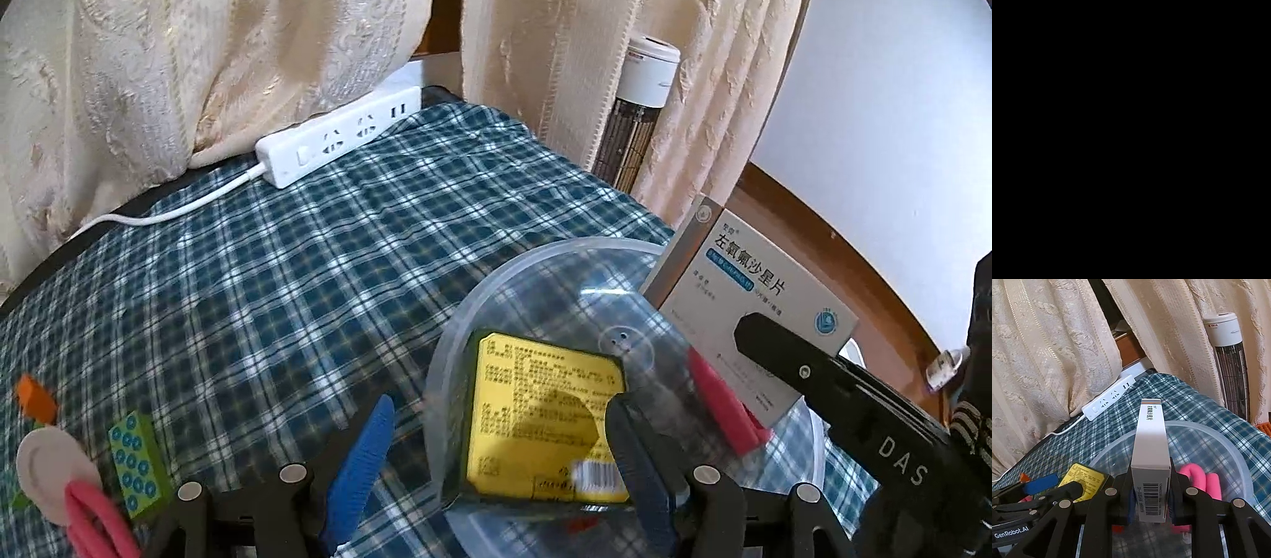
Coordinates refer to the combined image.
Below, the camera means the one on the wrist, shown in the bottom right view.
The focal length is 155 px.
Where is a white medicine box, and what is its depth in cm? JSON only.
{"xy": [1151, 461], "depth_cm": 8.1}
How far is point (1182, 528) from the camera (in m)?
0.115
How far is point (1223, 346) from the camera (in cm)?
42.2
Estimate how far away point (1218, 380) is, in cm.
47.2
